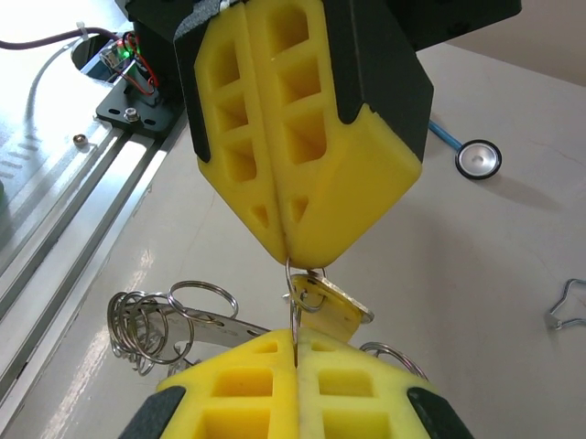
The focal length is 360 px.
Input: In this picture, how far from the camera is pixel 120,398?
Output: Along the camera's viewing axis, pixel 120,398 is 220 mm out.
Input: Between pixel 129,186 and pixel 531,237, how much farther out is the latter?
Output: The depth gap between pixel 129,186 and the farther pixel 531,237 is 54 mm.
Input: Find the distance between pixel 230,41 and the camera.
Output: The depth of pixel 230,41 is 86 mm.
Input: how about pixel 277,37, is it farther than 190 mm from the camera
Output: No
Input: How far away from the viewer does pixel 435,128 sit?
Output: The distance from the camera to pixel 435,128 comes out to 419 mm.
